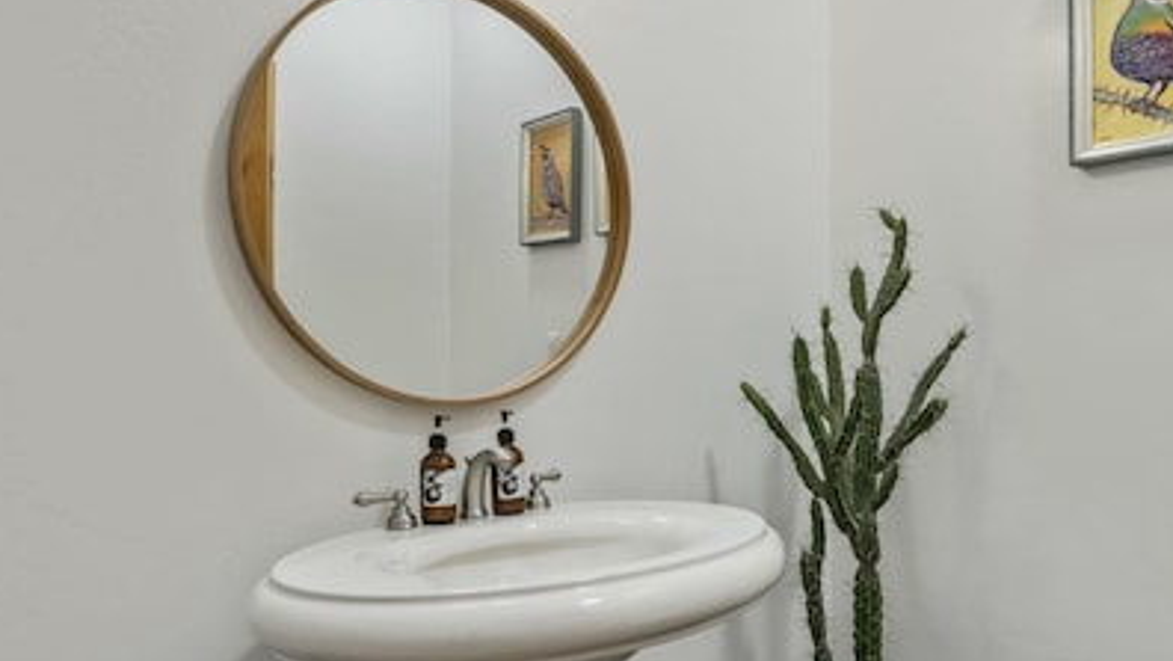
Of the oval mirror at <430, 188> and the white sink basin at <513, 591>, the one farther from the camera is the oval mirror.
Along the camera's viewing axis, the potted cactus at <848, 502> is 1.64 m out.
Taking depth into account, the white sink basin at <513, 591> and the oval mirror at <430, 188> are 0.68 m apart.
